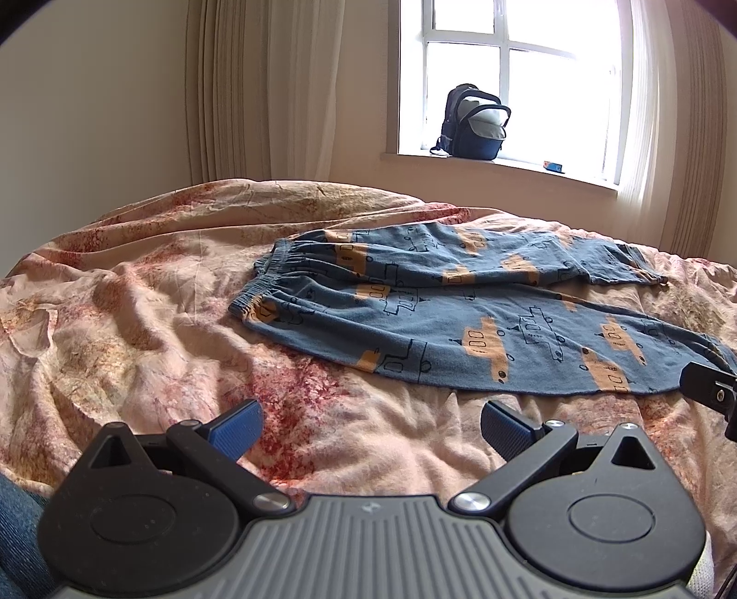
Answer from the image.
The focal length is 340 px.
depth of the point at (368,309): 0.353 m
the point at (316,226)/the point at (412,392) closer to camera: The point at (412,392)
farther object (the point at (104,174) | the point at (605,73)): The point at (605,73)
straight-line distance the point at (368,309) to the point at (412,392): 0.113 m
